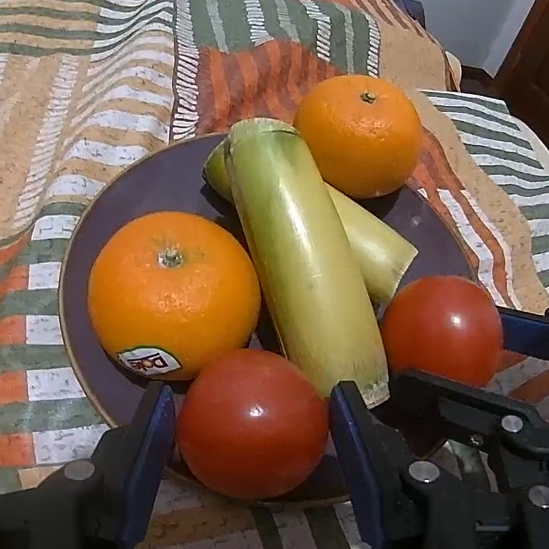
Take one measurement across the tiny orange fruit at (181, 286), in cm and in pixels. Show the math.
Real span ≈ 5.9 cm
Edge pixels: (98, 338), (243, 249)
Span in the image = √((243 − 98)² + (338 − 249)²) = 170 px
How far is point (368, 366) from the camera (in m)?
0.138
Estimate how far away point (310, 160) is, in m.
0.154
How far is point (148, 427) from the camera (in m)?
0.093
